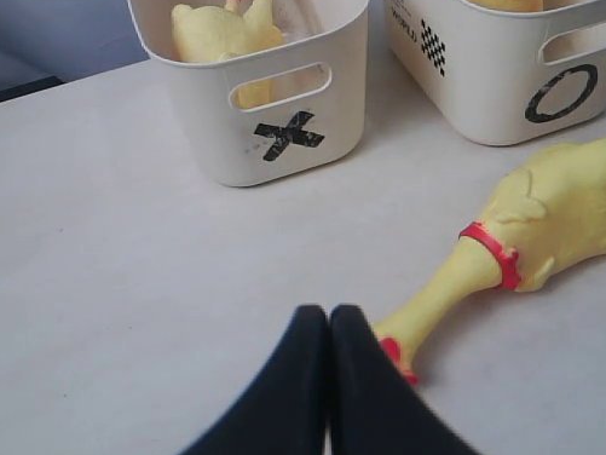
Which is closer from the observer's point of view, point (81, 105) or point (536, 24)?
point (536, 24)

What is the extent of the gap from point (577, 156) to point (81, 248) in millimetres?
389

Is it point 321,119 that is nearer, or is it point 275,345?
point 275,345

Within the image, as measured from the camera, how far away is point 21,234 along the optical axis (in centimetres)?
52.2

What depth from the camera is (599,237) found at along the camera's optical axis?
410 mm

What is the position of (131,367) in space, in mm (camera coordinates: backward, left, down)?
(-433, 120, 97)

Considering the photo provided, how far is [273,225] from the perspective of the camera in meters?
0.498

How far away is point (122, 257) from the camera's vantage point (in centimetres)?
49.4

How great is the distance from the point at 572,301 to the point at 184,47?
1.176 ft

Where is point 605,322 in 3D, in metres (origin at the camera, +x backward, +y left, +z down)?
(-0.412, -0.209, 0.065)

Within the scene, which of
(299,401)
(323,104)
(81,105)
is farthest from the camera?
(81,105)

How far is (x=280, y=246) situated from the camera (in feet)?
1.587

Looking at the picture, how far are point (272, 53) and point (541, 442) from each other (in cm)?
30.4

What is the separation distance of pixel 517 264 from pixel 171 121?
0.366 metres

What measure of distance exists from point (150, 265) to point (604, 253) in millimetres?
350

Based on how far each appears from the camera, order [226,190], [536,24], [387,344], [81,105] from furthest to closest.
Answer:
[81,105] > [226,190] > [536,24] > [387,344]

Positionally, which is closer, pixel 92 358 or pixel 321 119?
pixel 92 358

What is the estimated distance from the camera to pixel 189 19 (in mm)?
490

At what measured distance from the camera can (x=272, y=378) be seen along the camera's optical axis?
0.291 feet

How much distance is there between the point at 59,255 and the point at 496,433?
35.9 cm

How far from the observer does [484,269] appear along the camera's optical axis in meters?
0.386

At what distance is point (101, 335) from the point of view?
0.452 meters

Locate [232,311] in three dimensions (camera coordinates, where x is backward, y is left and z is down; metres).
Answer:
(-0.451, 0.052, 0.062)
